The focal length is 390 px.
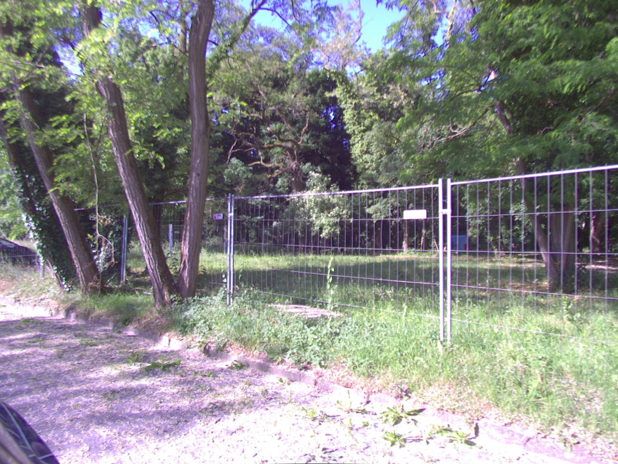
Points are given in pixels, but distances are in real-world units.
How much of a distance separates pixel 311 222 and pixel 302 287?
14755 mm

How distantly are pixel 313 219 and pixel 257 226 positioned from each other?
9779mm

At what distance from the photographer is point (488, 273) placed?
43.3 feet

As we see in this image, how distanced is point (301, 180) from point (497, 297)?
72.5 ft

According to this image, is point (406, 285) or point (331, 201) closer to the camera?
point (406, 285)

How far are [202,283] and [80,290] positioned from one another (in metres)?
3.03

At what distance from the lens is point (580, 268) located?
27.9ft

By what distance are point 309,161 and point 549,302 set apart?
29788 millimetres

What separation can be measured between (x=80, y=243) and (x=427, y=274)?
9466 mm

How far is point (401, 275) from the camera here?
11206 millimetres

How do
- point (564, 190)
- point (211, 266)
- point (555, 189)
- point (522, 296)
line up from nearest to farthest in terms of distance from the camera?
1. point (564, 190)
2. point (522, 296)
3. point (555, 189)
4. point (211, 266)

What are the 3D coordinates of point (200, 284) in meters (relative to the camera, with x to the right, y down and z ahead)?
(-1.86, 0.88, 6.70)

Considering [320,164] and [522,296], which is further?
[320,164]

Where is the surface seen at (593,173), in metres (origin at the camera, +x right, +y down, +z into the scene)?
(5.29, -1.05, 7.02)

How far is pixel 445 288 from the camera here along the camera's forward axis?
8451 mm

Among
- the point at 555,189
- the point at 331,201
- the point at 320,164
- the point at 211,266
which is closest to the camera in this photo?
the point at 555,189

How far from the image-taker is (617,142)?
7.41 meters

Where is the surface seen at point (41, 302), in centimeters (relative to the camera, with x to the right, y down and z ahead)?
(-564, 144, 833)

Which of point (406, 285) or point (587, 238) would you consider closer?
point (406, 285)

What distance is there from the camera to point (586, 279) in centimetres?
835

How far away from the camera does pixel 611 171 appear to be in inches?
316

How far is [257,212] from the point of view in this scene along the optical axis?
3406 centimetres

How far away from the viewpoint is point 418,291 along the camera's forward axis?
8685mm
